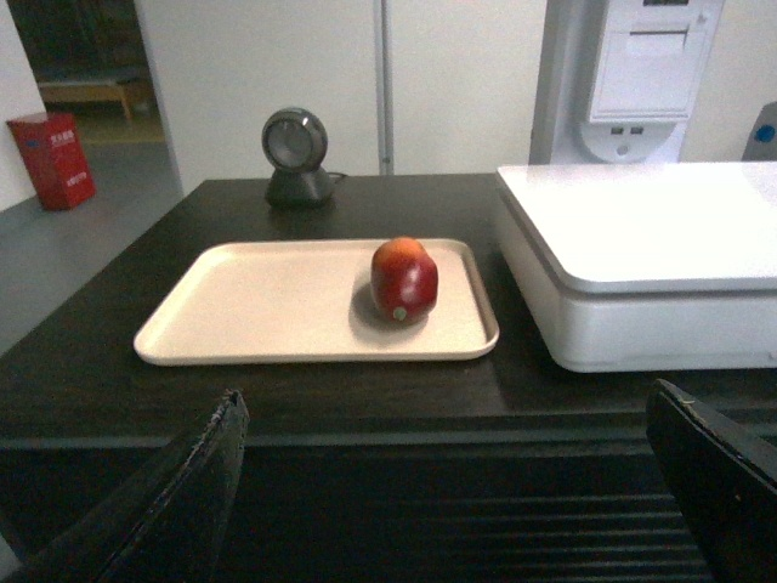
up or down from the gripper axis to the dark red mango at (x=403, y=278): Down.
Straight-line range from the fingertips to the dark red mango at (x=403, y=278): 30.9 centimeters.
